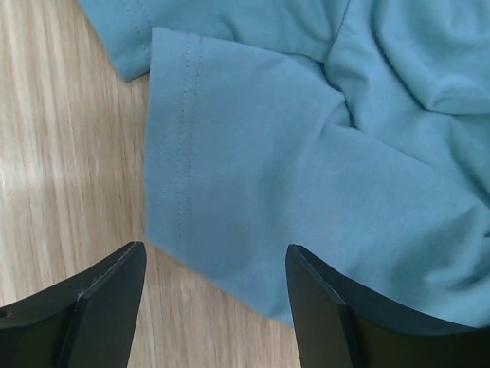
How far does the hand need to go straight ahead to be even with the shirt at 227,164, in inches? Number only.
2.3
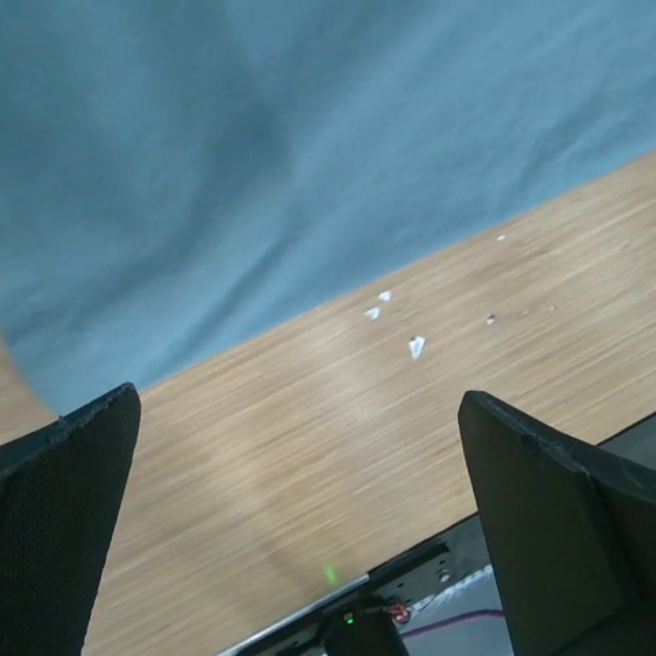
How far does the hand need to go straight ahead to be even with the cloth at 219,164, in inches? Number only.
3.5
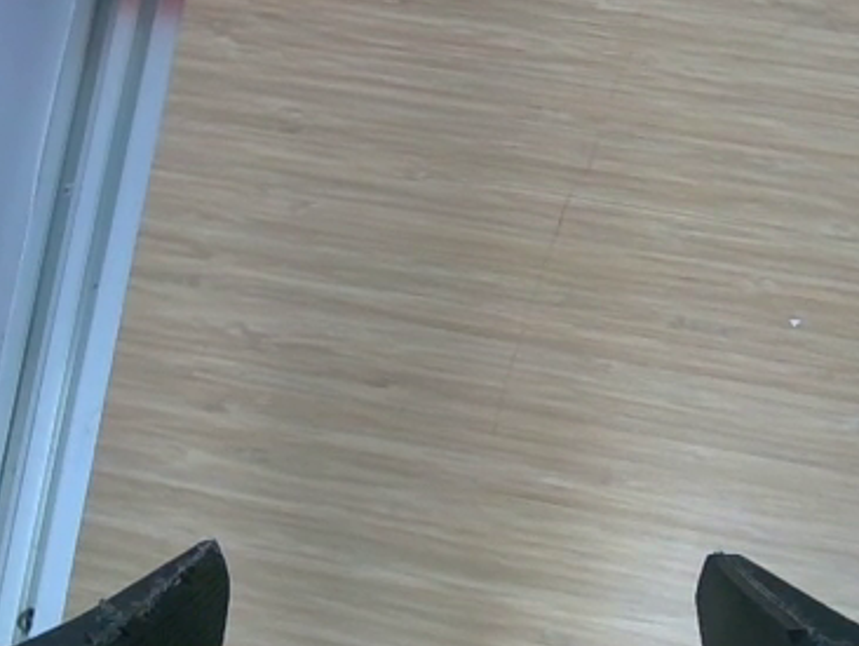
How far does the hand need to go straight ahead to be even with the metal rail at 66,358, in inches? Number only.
8.8
